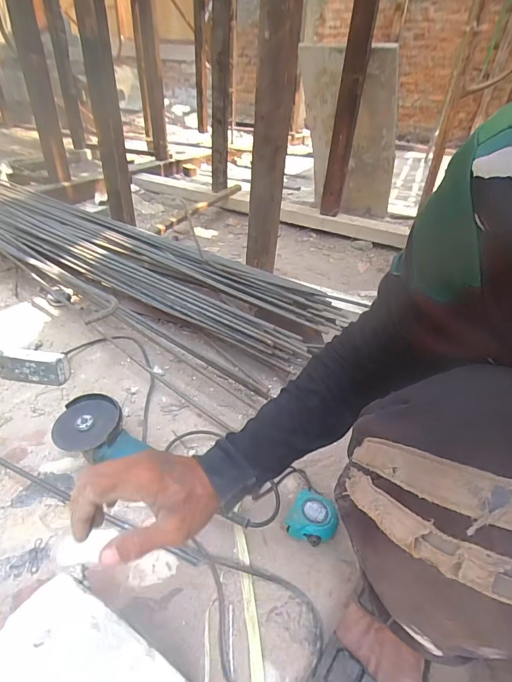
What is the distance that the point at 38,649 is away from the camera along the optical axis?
1.124 ft

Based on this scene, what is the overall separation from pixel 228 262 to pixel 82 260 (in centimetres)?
40.4

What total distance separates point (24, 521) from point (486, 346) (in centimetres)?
63.4

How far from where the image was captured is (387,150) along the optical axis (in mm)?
1448

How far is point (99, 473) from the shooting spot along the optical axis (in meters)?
0.303

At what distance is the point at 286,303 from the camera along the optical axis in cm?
84.1

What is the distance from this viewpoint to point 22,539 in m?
0.517

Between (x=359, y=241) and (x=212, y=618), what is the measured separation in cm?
127.3

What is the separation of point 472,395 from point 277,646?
0.440 metres

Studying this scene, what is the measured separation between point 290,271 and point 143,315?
531 millimetres

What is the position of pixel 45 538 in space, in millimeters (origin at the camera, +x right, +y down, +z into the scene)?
(-299, 281, 520)

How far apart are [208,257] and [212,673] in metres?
0.776

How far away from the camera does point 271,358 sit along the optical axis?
76.9cm

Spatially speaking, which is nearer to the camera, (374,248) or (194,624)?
(194,624)

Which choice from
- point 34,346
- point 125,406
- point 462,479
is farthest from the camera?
point 34,346

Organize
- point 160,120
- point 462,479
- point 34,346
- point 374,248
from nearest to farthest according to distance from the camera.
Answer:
point 462,479
point 34,346
point 374,248
point 160,120

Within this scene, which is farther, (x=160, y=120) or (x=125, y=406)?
(x=160, y=120)

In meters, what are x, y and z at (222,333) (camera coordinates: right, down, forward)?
(-0.074, -0.017, 0.806)

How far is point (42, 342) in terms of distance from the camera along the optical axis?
34.49 inches

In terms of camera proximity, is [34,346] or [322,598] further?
[34,346]

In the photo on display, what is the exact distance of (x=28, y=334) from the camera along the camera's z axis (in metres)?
0.897

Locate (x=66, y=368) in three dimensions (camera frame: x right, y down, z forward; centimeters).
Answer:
(-39.7, 5.8, 76.7)

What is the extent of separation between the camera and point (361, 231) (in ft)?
4.587
